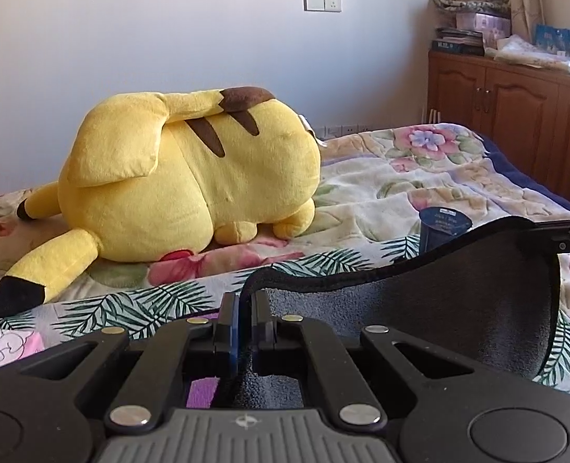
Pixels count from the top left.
Q: Q: distance between the bed at 401,184 and the grey towel at 443,309 in cm? Roughly is fine.
A: 56 centimeters
Q: From the camera, how far is the point at 91,1 in cm? Roughly is fine.
A: 111 centimeters
Q: What depth does the camera see the grey towel at 443,309 at in cm? Roughly is fine.
A: 22 centimeters
Q: Can you tell how far the bed at 401,184 is from the camera in cm? Roughly is fine.
A: 75 centimeters
Q: Depth estimate for the point at 499,157, please. Answer in cm. Roughly is fine.
A: 89 centimeters
Q: is the point at 316,121 more distant from the lens than the point at 212,57
Answer yes or no.
A: yes
Q: Please compute the straight-line distance between the point at 316,121 and the point at 91,1. Answer in cm. Roughly is fine.
A: 106 centimeters
